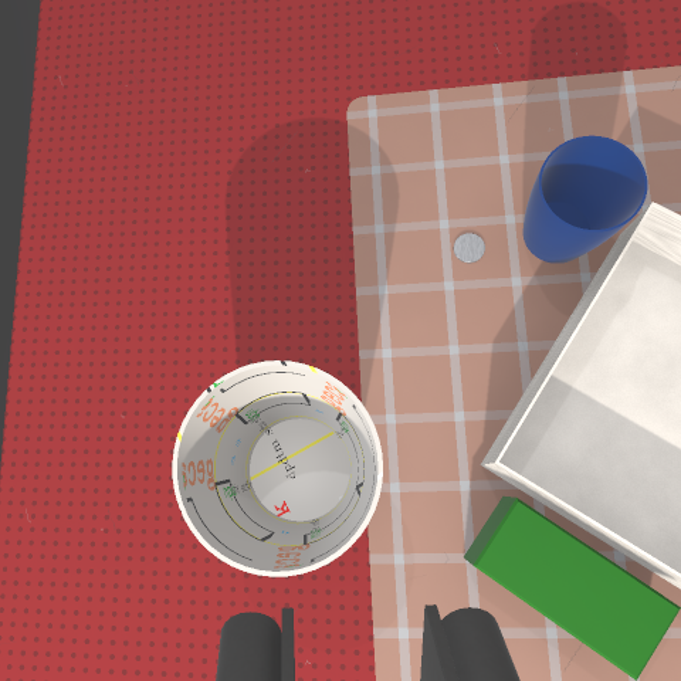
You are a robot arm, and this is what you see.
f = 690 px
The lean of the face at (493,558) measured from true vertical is 89 degrees.
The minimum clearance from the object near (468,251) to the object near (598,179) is 0.024 m.
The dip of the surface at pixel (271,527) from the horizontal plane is 81 degrees.
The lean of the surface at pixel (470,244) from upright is 90 degrees.
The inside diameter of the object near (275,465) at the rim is 0.095 m.
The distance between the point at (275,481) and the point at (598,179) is 0.261 m.
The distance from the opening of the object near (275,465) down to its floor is 0.106 m.
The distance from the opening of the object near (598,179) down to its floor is 0.071 m.
